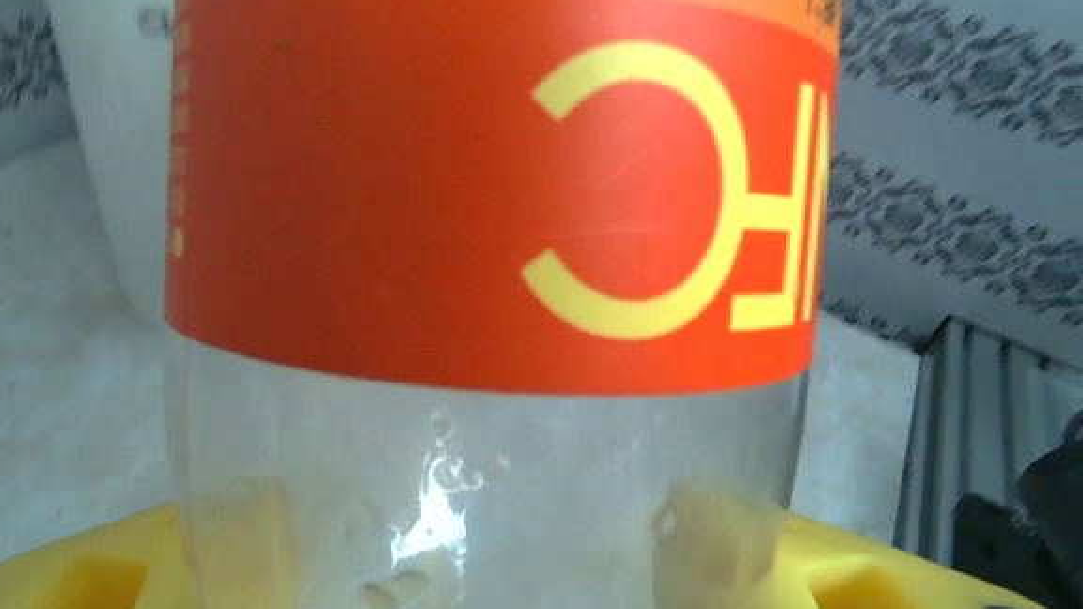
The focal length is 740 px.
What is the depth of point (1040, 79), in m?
0.534
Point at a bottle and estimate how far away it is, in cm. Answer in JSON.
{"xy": [504, 76], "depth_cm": 4.7}
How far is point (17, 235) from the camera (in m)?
0.540
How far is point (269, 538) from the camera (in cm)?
5.3
